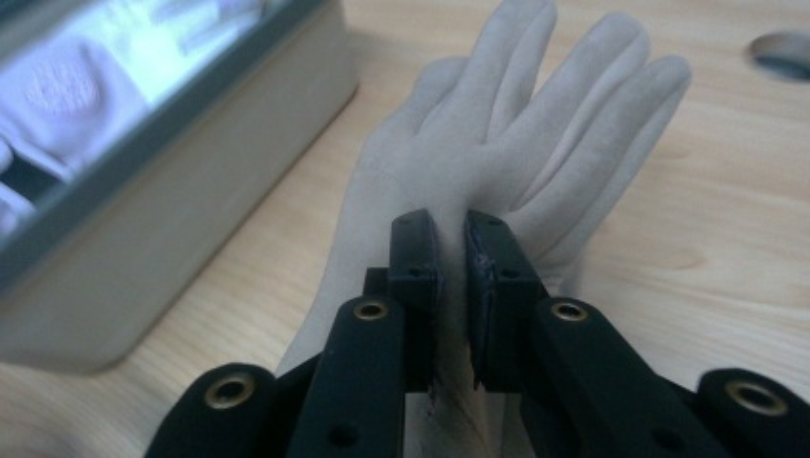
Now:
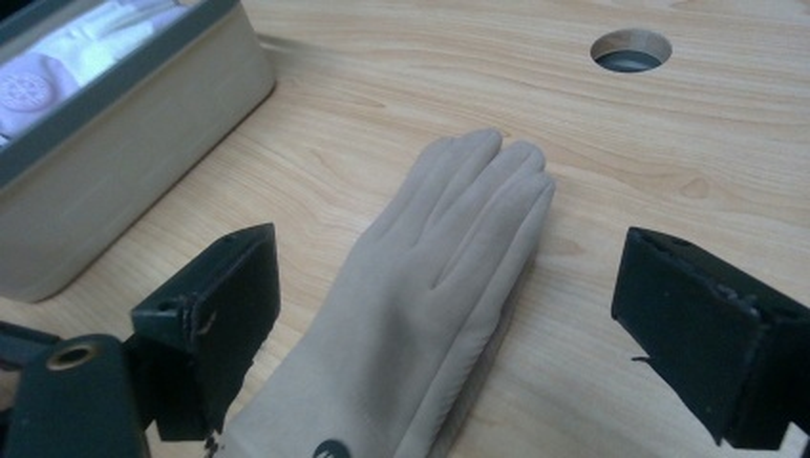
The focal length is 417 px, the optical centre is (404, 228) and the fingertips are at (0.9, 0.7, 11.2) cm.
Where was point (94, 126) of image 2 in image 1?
[183, 142]
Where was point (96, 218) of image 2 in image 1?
[172, 260]
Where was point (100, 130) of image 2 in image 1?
[189, 147]
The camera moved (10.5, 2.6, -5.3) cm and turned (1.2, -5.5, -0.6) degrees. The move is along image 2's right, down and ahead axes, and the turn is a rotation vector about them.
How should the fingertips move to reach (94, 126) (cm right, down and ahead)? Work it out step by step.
Same point in image 1: (183, 142)
Lens distortion: small
Corrected for the turn = (183, 142) rotated by (-1.2, 5.5, 0.6) degrees = (233, 153)
Parallax in x = 233 − 94 = 139 px
Pixels from centre = 233 − 404 = -171 px
Depth = (focal length × move right − pixels from centre × move ahead) / parallax = (417 × 10.5 − (-171) × (-5.3)) / 139 = (4378.5 − 906.3) / 139 = 3472.2 / 139 = 25.0 cm
Right of the camera ≈ -18.8 cm
Down from the camera ≈ -6.2 cm
Offset = (right, down, depth) − fingertips = (-18.8, -6.2, 25.0) − (0.9, 0.7, 11.2) = (-19.7, -6.9, 13.8) cm
Between the fingers? no
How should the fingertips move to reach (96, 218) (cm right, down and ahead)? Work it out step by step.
Same point in image 1: (172, 260)
Lens distortion: small
Corrected for the turn = (172, 260) rotated by (-1.2, 5.5, 0.6) degrees = (221, 265)
Parallax in x = 221 − 96 = 125 px
Pixels from centre = 221 − 404 = -183 px
Depth = (focal length × move right − pixels from centre × move ahead) / parallax = (417 × 10.5 − (-183) × (-5.3)) / 125 = (4378.5 − 969.9) / 125 = 3408.6 / 125 = 27.3 cm
Right of the camera ≈ -20.4 cm
Down from the camera ≈ -0.7 cm
Offset = (right, down, depth) − fingertips = (-20.4, -0.7, 27.3) − (0.9, 0.7, 11.2) = (-21.3, -1.4, 16.1) cm
Between the fingers? no
